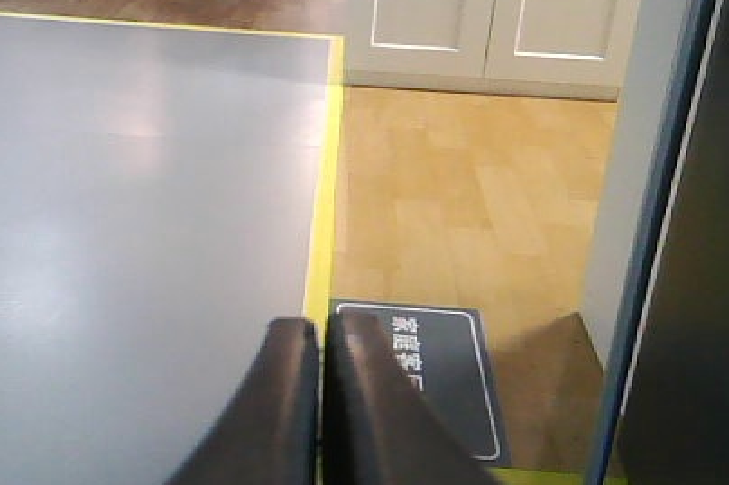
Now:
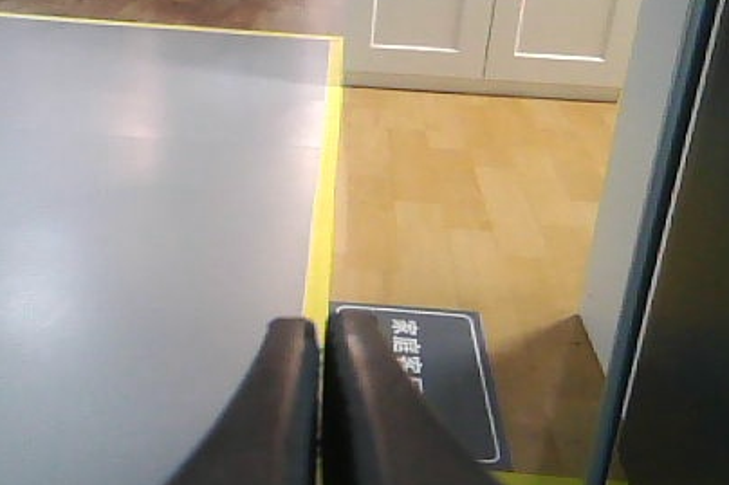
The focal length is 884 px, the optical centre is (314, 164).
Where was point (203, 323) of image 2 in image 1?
[203, 321]
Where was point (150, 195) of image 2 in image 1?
[151, 194]
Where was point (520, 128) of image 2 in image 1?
[520, 127]
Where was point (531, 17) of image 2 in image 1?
[531, 16]
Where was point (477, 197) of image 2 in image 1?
[477, 196]
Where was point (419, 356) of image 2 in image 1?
[419, 353]
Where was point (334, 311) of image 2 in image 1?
[334, 309]
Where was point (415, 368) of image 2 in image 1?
[416, 366]
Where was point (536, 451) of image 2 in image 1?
[536, 448]
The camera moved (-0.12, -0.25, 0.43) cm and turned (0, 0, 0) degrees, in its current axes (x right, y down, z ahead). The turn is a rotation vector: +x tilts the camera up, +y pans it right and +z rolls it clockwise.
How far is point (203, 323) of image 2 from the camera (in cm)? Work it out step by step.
Same point in image 1: (203, 321)
Lens distortion: small
With the camera's turn undone = (203, 321) rotated by (0, 0, 0) degrees = (203, 321)
Shift in y = 321 − 323 = -2 px, too small to triangulate
Depth by eye ≈ 171.8 cm
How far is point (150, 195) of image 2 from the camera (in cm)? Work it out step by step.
Same point in image 1: (151, 194)
Lens distortion: small
With the camera's turn undone = (151, 194) rotated by (0, 0, 0) degrees = (151, 194)
Shift in x = 151 − 150 = 1 px, too small to triangulate
Depth by eye ≈ 217.2 cm
